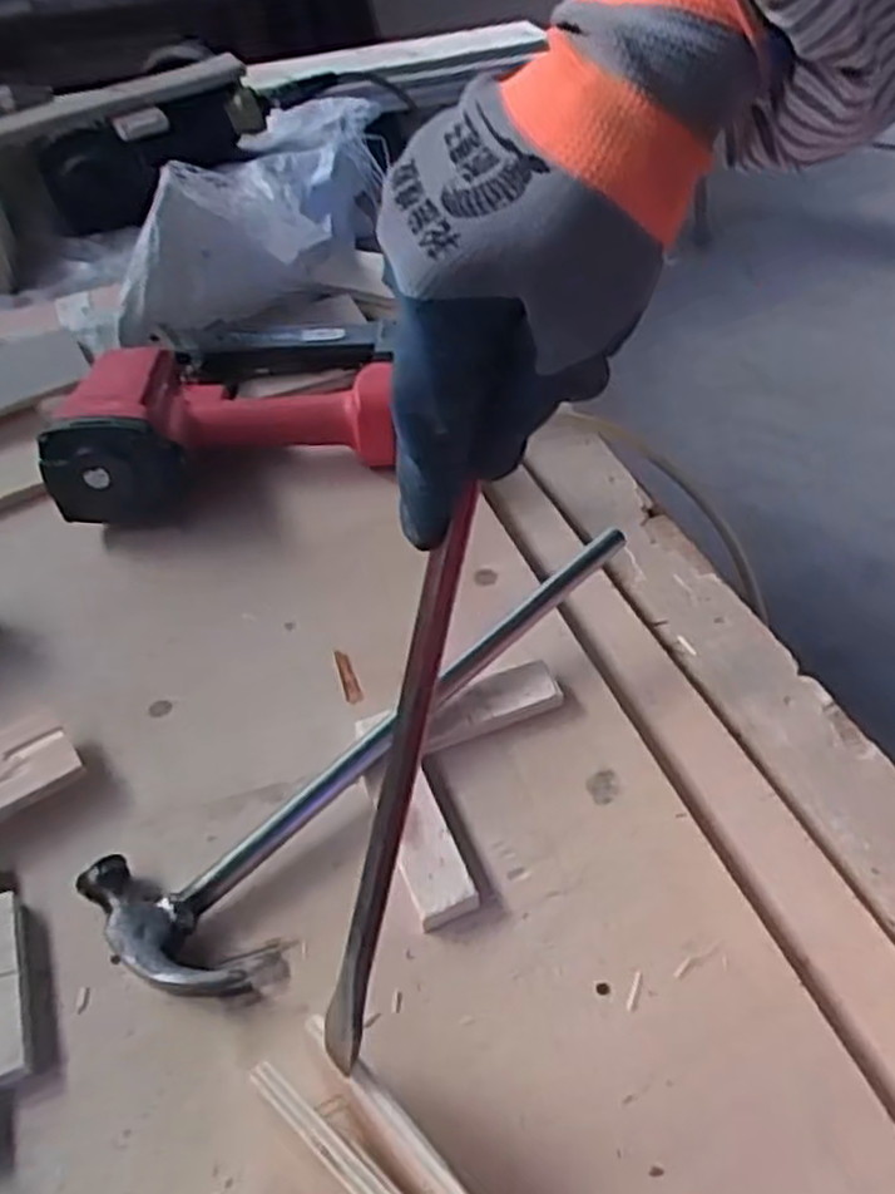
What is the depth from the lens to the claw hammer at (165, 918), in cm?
53.4
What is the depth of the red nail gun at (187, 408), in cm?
71.5
